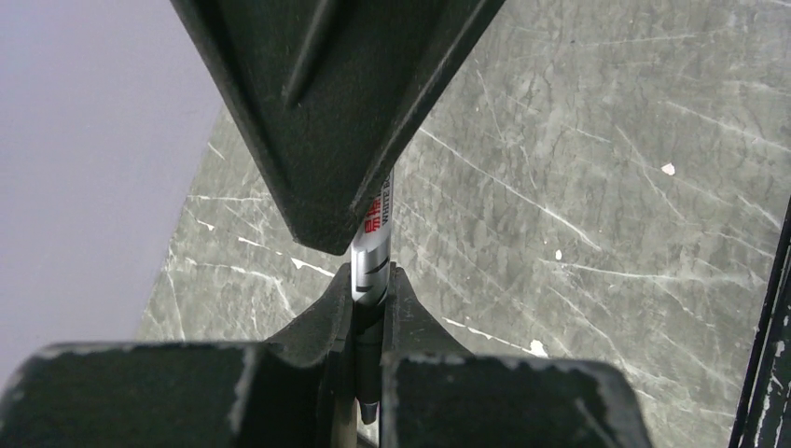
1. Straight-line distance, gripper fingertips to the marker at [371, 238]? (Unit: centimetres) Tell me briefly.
Something like 5.3 centimetres.
